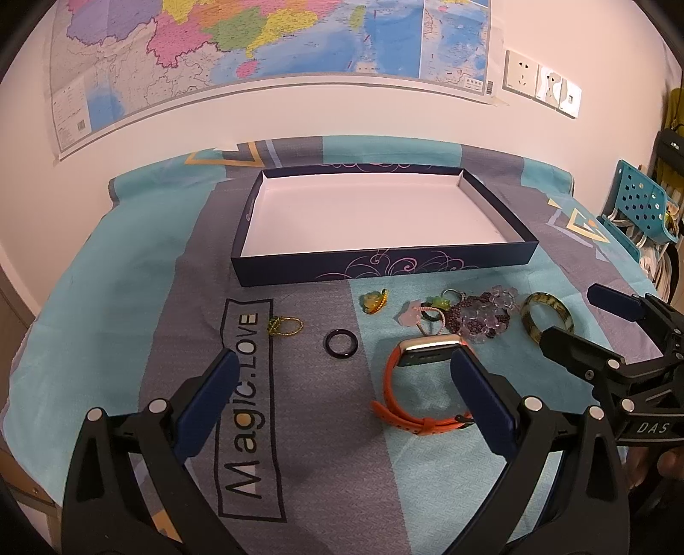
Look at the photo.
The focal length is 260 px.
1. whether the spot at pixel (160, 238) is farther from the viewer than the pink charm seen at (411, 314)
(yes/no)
yes
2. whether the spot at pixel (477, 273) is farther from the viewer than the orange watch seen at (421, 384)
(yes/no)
yes
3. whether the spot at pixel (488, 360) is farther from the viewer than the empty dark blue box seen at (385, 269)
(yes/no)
no
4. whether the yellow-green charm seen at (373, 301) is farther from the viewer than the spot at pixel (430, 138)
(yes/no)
no
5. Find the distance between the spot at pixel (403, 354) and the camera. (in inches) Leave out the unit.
5.9
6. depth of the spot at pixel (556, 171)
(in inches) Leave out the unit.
17.2
